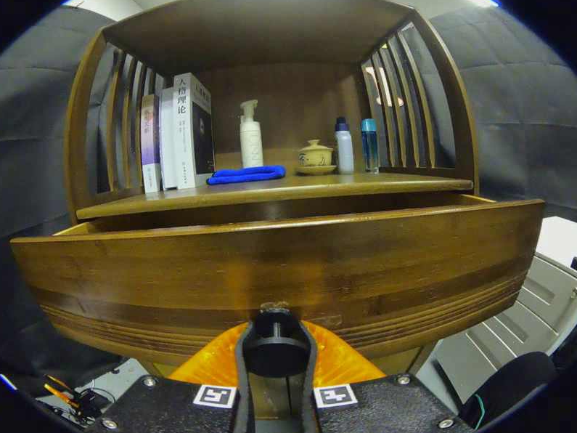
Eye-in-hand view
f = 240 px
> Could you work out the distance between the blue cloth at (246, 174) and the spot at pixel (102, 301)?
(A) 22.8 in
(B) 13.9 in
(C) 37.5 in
B
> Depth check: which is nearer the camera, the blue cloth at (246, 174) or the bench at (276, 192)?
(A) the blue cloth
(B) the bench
B
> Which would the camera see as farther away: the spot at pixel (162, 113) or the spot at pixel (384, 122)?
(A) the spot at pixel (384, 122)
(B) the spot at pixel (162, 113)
A
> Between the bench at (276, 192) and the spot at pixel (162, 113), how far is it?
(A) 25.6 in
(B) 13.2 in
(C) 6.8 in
B
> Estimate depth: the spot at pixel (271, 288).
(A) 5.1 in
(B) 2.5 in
A
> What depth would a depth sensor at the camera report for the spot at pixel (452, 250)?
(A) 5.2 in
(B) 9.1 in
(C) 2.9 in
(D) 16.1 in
A
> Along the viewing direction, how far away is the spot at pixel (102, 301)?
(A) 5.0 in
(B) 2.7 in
A
